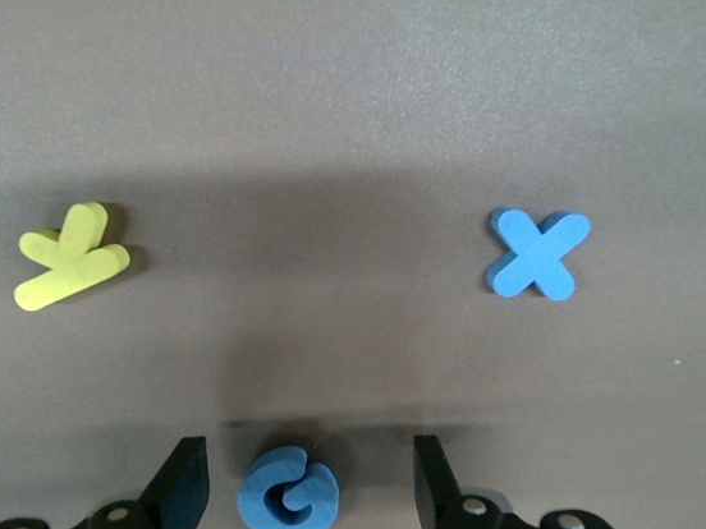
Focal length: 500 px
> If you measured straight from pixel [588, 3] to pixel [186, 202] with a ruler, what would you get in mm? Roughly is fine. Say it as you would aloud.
one hundred eighteen millimetres
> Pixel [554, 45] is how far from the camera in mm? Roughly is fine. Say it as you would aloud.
one hundred twenty-nine millimetres
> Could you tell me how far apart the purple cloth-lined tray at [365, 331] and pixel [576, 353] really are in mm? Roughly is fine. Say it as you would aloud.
not visible
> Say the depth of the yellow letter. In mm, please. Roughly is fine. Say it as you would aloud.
one hundred thirty-six millimetres
